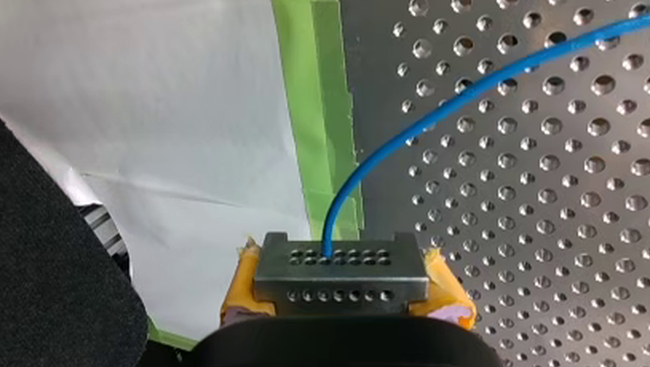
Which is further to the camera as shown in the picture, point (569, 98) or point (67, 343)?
point (67, 343)

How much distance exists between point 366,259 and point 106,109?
335 mm

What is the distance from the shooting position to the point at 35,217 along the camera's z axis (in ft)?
1.572

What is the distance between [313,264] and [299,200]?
0.207m

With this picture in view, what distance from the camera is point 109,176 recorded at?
0.458 meters

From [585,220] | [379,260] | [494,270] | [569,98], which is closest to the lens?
[379,260]

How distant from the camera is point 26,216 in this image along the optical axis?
1.552ft

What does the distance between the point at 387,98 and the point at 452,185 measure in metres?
0.063

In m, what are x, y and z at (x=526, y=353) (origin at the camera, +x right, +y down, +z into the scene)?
(0.134, 0.113, 0.317)

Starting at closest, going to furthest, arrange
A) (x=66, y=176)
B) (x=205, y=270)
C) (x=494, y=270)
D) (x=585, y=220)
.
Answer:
(x=585, y=220), (x=494, y=270), (x=205, y=270), (x=66, y=176)

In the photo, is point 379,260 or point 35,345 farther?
point 35,345

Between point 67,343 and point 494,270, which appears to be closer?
point 494,270

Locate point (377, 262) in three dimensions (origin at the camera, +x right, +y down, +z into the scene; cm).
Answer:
(1.4, 2.1, 12.7)

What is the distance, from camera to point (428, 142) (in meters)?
0.265

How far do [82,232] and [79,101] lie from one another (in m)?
0.167

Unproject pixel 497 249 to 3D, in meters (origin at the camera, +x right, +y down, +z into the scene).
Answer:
(0.102, 0.039, 0.283)

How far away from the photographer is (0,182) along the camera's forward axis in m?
0.464

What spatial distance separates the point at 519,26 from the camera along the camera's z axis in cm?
21.5

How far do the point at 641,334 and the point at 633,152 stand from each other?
11.9 centimetres

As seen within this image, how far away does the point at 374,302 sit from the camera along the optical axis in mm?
123

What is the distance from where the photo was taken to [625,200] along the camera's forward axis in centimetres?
23.5

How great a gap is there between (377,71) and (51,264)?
0.403 m

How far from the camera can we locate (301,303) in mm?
124
